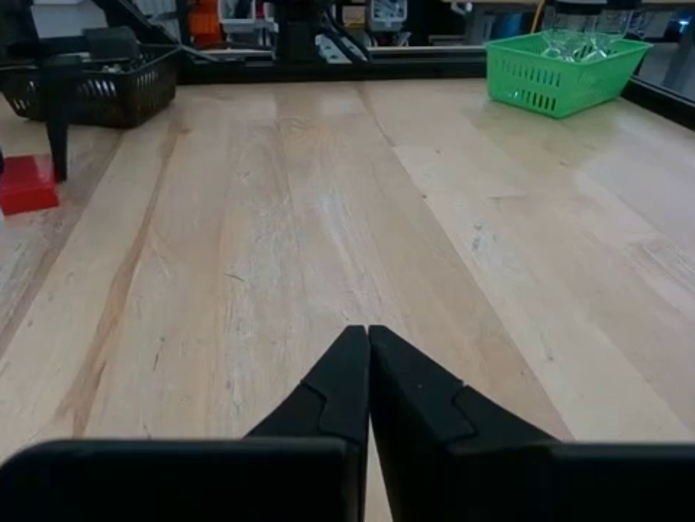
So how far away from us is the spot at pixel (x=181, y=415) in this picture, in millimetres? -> 184
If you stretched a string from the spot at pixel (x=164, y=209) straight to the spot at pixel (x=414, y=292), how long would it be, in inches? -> 7.0
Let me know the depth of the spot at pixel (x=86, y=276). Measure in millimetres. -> 253
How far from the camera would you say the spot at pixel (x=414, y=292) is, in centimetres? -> 25.4
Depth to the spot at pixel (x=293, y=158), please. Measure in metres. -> 0.389
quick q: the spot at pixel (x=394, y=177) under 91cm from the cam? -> Yep.
